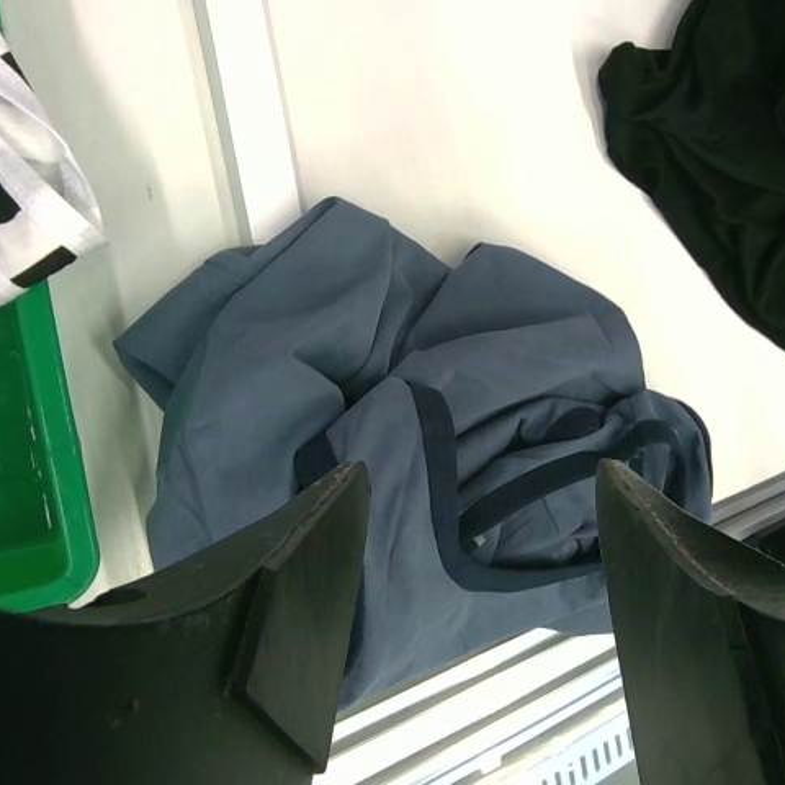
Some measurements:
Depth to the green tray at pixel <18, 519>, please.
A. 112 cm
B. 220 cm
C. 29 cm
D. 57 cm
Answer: C
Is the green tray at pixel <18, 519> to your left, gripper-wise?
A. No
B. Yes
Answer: B
